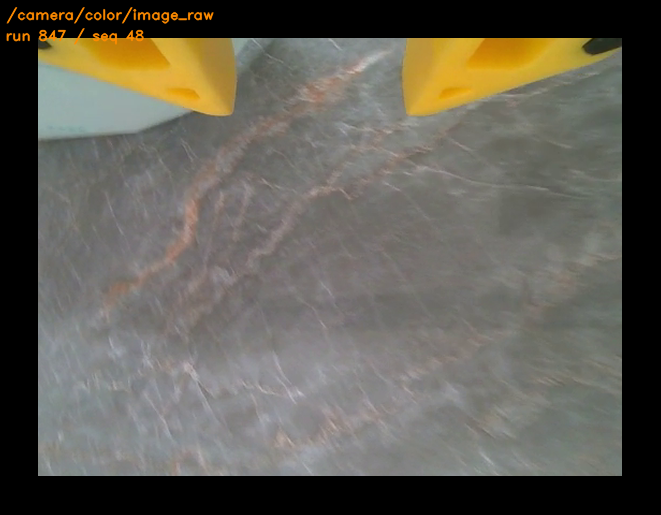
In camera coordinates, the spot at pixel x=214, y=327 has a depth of eighteen centimetres.
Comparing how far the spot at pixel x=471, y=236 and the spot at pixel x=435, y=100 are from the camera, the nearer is the spot at pixel x=435, y=100.
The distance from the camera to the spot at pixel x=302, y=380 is sixteen centimetres.
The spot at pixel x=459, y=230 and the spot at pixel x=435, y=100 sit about five centimetres from each other.
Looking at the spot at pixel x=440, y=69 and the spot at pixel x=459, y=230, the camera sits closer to the spot at pixel x=440, y=69.
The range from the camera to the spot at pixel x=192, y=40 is six centimetres.
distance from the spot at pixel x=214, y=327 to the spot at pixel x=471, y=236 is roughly eleven centimetres
